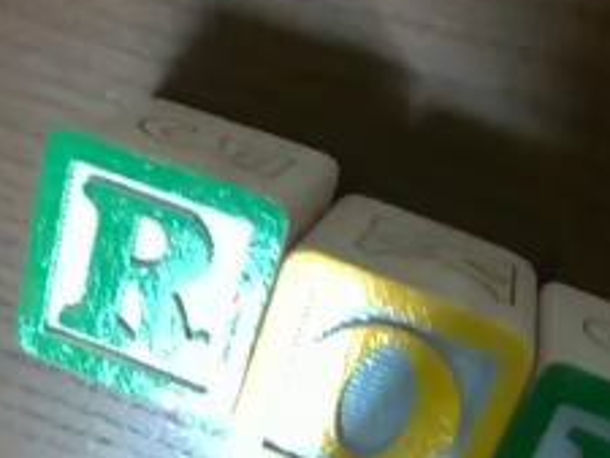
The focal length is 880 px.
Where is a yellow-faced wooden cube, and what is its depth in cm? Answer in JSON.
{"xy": [391, 361], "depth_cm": 10.0}
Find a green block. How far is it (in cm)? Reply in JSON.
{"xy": [174, 201], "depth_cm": 10.0}
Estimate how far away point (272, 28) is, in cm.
12.0
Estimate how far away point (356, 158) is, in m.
0.12
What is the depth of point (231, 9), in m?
0.12
